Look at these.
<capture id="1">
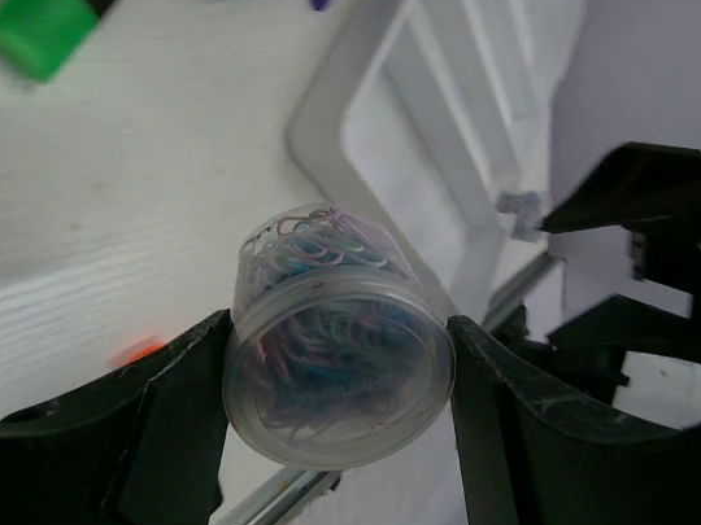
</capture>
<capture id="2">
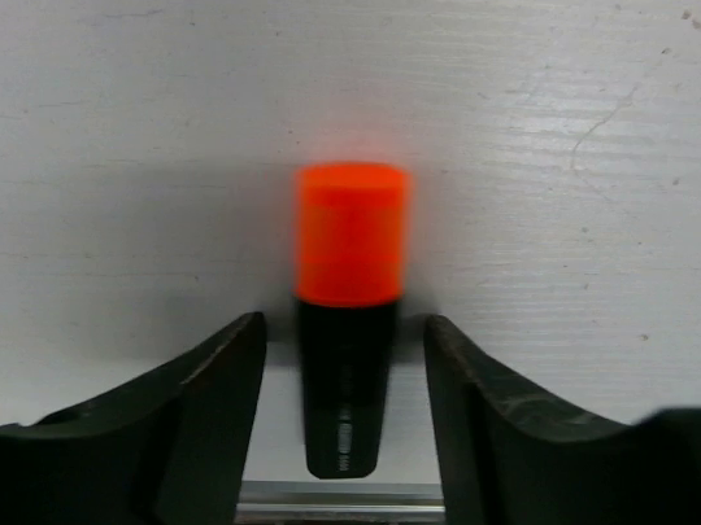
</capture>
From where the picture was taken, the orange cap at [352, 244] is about 12.2 cm away.
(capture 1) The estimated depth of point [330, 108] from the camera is 29.6 cm.
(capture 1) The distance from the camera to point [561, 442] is 6.2 cm.
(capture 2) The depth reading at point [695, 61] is 11.2 cm.
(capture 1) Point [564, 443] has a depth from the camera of 6.2 cm.
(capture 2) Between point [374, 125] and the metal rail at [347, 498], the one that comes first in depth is point [374, 125].
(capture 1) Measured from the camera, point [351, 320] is 12.5 cm away.
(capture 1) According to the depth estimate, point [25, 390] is 20.9 cm from the camera.
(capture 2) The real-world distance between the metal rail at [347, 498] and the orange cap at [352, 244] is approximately 13.8 cm.
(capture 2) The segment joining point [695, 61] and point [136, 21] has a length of 12.5 cm.
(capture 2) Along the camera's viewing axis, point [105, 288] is 14.8 cm out.
